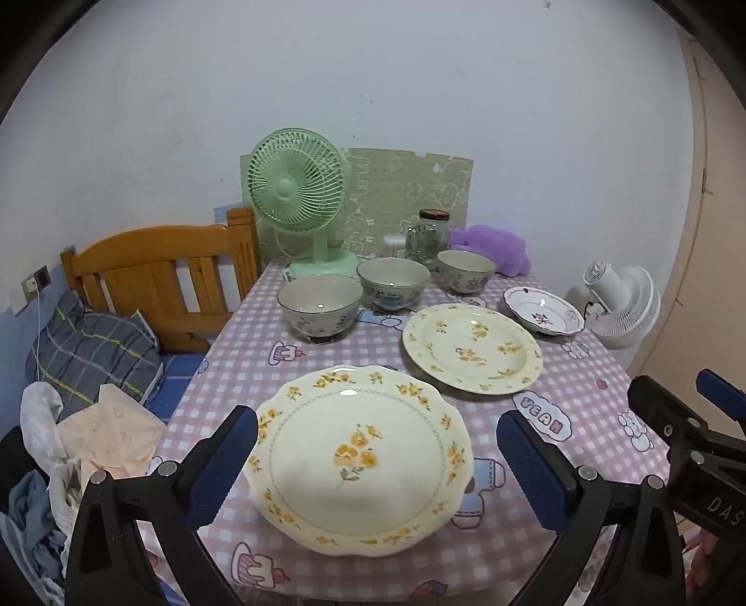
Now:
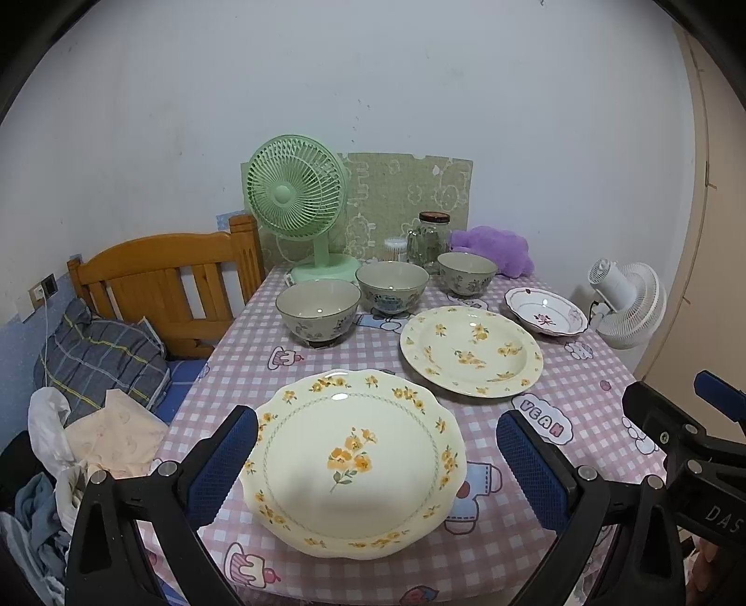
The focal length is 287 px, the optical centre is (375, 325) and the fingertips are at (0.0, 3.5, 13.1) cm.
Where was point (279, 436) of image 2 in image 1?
[284, 433]
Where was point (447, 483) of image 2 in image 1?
[455, 478]
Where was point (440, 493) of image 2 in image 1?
[448, 489]
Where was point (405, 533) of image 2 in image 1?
[416, 529]
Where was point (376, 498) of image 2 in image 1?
[382, 494]
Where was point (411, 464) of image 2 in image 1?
[417, 459]
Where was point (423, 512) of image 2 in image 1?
[432, 507]
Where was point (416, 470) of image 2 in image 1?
[422, 465]
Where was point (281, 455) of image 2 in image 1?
[287, 452]
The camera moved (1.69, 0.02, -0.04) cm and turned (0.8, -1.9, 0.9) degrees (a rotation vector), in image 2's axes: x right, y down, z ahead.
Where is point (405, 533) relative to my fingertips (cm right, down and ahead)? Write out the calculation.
In image 1: (416, 529)
Lens distortion: too large to triangulate
Estimated depth ≈ 17.7 cm
Right of the camera ≈ 2.3 cm
Down from the camera ≈ 15.9 cm
From the fingertips = (right, down, depth) - fingertips = (2.3, 15.9, 17.7) - (0.0, 3.5, 13.1) = (2.3, 12.4, 4.6) cm
Would the fingertips close on that exact spot? no
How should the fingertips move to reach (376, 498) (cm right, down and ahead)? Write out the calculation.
In image 1: (382, 494)
Lens distortion: too large to triangulate
Estimated depth ≈ 22.4 cm
Right of the camera ≈ 0.0 cm
Down from the camera ≈ 15.4 cm
From the fingertips = (right, down, depth) - fingertips = (0.0, 15.4, 22.4) - (0.0, 3.5, 13.1) = (0.0, 11.9, 9.3) cm
Would the fingertips close on that exact spot? no
